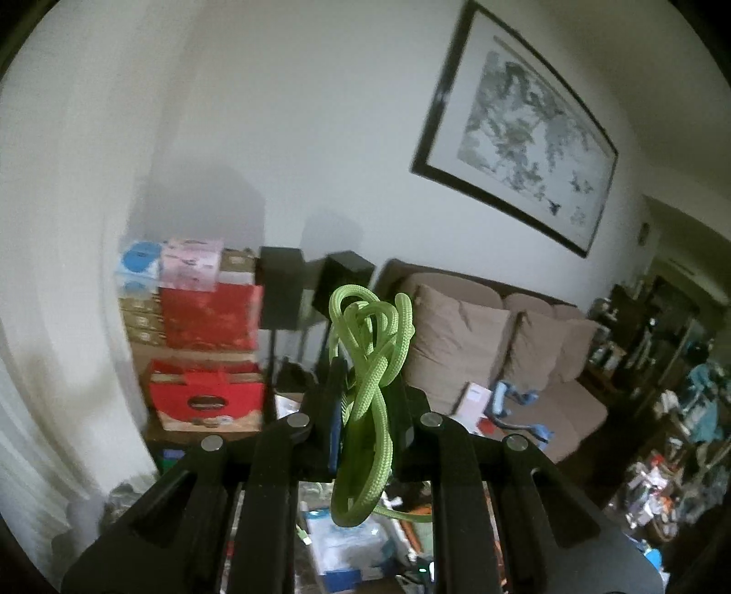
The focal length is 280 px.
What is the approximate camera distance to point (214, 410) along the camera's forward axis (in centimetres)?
65.8

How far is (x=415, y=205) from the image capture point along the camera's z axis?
3.595ft

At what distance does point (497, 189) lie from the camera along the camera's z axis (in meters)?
1.167

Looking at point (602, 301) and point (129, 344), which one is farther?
point (602, 301)

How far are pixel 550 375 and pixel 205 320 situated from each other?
75.85 inches

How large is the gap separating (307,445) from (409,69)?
1164 mm

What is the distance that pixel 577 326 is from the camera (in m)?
1.554

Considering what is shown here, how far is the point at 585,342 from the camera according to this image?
5.313ft

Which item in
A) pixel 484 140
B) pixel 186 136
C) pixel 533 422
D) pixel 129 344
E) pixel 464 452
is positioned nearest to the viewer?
pixel 464 452

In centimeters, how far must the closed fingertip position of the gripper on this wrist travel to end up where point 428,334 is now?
96.8

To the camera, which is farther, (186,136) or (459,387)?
(459,387)

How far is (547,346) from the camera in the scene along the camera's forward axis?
1.411 meters

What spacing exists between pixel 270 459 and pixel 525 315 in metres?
1.535

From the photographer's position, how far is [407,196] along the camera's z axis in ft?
3.501

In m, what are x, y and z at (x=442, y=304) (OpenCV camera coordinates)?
(0.316, 0.037, 1.093)

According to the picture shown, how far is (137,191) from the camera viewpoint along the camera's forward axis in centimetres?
68.5

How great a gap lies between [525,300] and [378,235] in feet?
3.024

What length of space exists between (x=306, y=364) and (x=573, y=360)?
5.984ft

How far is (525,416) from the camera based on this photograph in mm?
1203

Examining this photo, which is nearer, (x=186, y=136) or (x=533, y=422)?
(x=186, y=136)

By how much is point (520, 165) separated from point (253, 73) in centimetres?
123.7

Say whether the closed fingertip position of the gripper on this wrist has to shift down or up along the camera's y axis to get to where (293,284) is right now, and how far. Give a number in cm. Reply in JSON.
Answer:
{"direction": "up", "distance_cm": 6.5}

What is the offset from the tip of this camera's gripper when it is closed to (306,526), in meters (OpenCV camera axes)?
(-0.111, 0.419, 0.277)

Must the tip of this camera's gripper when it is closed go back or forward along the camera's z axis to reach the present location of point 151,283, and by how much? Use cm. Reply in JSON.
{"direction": "forward", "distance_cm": 41.1}

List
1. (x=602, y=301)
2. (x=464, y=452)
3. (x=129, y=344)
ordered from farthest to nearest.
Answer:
(x=602, y=301), (x=129, y=344), (x=464, y=452)

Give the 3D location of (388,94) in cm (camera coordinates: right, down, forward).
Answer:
(9.3, -73.2, 83.7)

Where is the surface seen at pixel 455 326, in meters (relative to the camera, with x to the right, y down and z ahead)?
(0.376, 0.129, 1.104)
